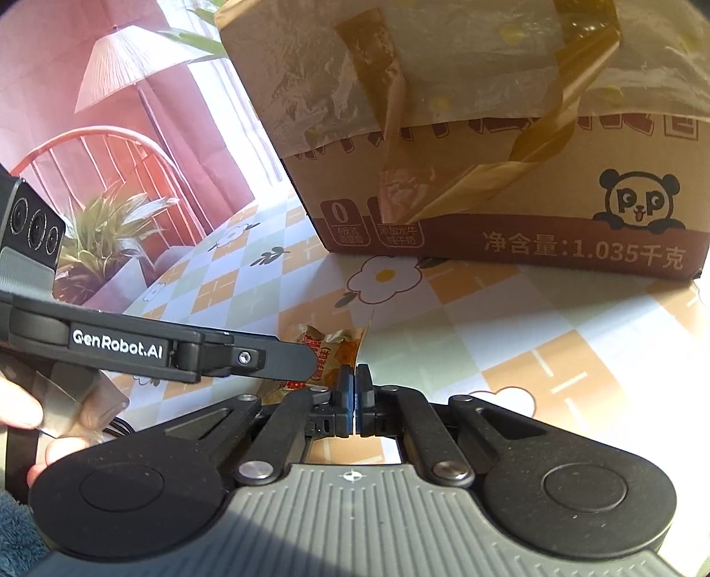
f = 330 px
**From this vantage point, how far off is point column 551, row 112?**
Looks like 10.3 cm.

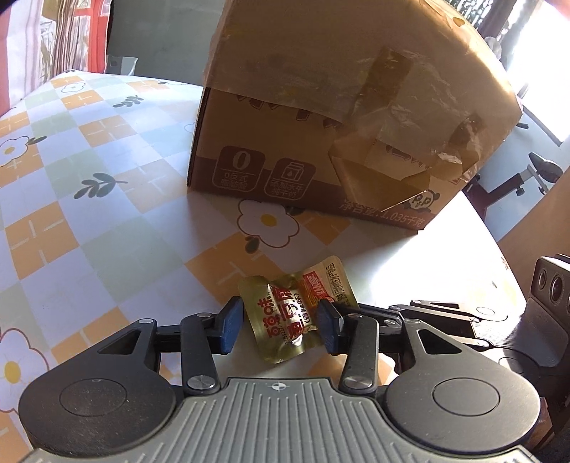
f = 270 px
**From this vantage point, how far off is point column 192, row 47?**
Looks like 100.2 cm.

